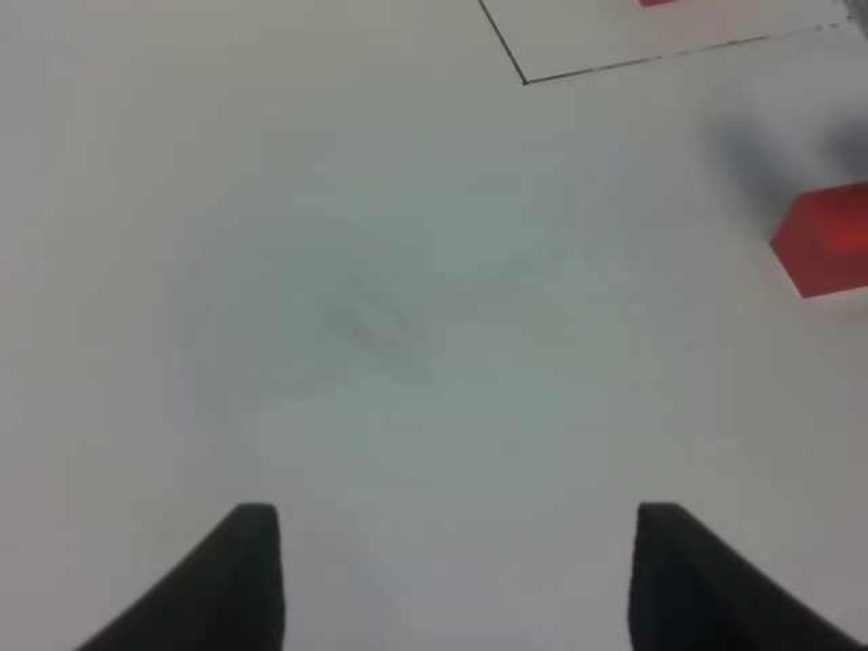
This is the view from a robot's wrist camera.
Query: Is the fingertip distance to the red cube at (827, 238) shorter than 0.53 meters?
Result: yep
